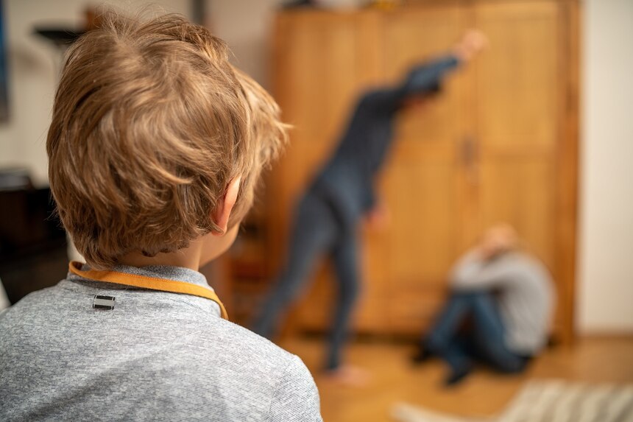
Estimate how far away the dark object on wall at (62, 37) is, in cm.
231.2
